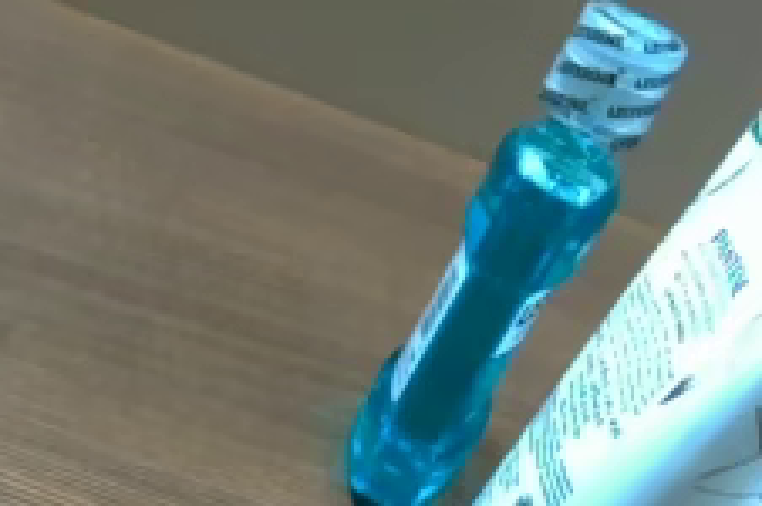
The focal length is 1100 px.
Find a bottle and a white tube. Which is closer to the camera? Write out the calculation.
Bottle: pixel (524, 278), depth ≈ 31.6 cm
White tube: pixel (676, 443), depth ≈ 18.4 cm
Comparison: 18.4 < 31.6
Answer: white tube
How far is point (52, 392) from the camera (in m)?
0.357
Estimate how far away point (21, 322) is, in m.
0.380
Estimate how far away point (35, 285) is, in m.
0.401
